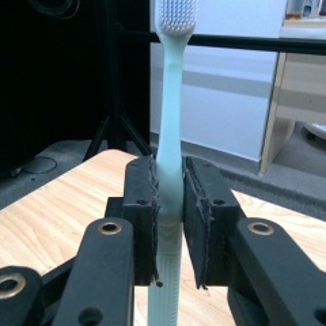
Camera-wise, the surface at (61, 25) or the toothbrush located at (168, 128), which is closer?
The toothbrush located at (168, 128)
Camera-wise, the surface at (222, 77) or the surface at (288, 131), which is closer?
The surface at (222, 77)
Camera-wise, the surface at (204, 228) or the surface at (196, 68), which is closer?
The surface at (204, 228)
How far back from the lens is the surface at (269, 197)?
1.38 meters
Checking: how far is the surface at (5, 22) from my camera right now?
1.20 meters
